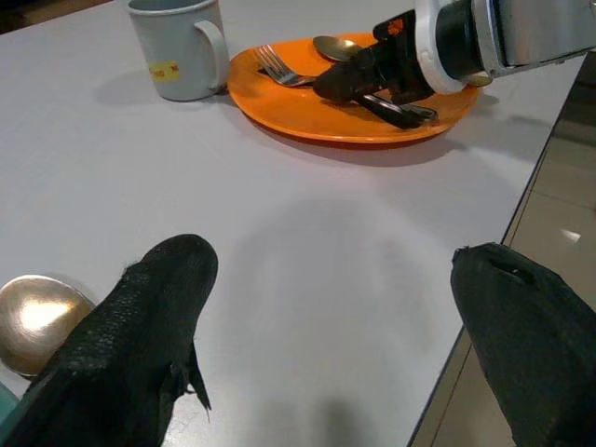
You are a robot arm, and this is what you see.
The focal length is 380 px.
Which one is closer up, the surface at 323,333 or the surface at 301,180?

surface at 323,333

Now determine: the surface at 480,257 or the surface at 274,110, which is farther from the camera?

surface at 274,110

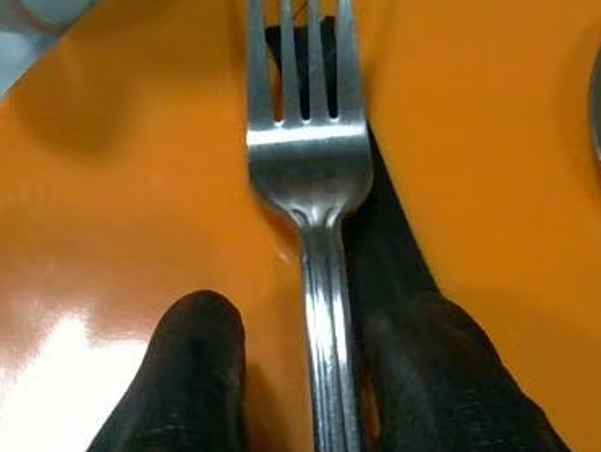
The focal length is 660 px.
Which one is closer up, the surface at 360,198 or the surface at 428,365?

surface at 428,365

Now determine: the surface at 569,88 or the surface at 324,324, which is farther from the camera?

surface at 569,88

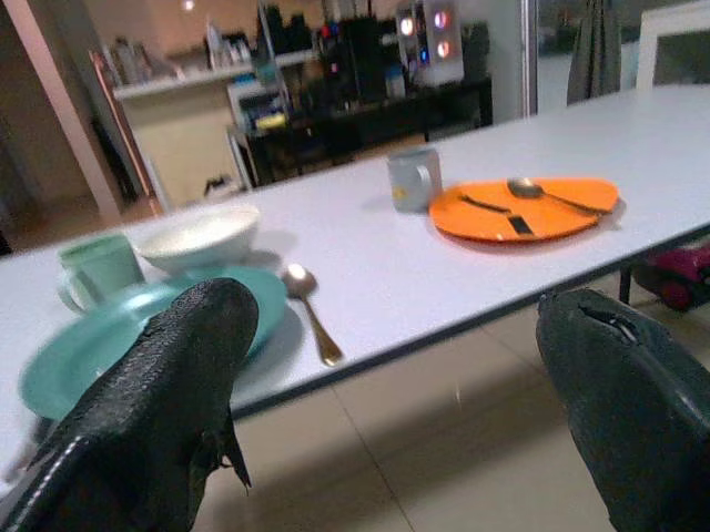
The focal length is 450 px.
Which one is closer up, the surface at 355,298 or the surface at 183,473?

surface at 183,473

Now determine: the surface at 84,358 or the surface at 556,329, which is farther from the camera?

surface at 84,358

